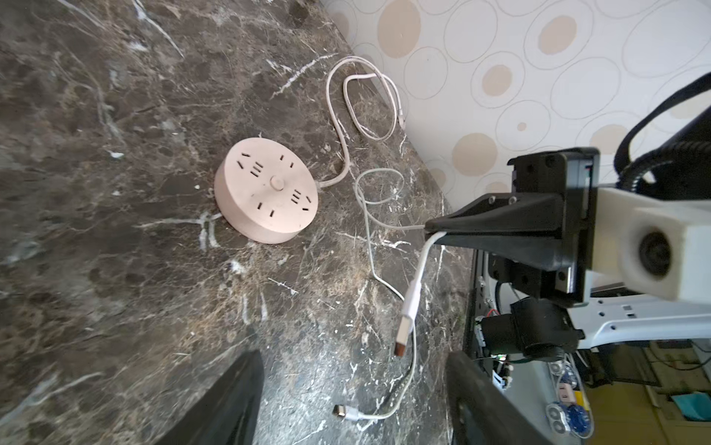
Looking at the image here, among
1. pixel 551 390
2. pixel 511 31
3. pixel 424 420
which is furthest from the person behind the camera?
pixel 551 390

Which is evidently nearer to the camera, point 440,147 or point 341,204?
point 341,204

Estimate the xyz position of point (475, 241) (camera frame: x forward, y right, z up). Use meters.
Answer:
(0.170, 0.084, -0.013)

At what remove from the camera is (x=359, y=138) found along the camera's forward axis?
0.459 m

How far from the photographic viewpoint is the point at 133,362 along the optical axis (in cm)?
15.8

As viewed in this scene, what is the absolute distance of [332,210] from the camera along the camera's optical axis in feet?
1.101

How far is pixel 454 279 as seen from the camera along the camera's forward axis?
0.513m

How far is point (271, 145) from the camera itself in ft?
0.870

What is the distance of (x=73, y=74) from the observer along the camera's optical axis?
0.193m

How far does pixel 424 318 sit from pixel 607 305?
26.1cm

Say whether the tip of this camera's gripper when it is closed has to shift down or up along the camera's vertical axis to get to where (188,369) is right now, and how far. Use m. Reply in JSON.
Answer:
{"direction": "down", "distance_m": 0.046}

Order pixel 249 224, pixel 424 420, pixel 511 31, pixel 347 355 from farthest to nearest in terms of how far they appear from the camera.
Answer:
pixel 511 31, pixel 424 420, pixel 347 355, pixel 249 224

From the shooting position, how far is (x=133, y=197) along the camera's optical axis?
19.0cm

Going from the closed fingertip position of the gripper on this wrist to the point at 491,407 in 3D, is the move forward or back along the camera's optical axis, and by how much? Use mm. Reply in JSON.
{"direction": "back", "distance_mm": 29}

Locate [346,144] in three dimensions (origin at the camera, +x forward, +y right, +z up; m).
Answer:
(0.421, -0.010, 0.122)

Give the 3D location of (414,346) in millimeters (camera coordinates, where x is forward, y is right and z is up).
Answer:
(348, 87, -163)

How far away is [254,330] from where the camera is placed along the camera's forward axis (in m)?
0.213

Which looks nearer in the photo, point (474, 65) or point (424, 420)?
point (424, 420)

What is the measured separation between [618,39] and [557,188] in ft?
1.745

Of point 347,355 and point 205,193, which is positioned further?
point 347,355

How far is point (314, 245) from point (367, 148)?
0.781ft

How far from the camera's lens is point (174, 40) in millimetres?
266

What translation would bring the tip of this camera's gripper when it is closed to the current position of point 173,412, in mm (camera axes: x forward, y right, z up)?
(66, -116, -66)

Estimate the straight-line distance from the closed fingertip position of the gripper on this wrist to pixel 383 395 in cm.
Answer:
23.2

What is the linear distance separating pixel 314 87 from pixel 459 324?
0.468 metres

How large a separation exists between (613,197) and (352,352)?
0.817 feet

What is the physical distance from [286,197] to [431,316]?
0.984ft
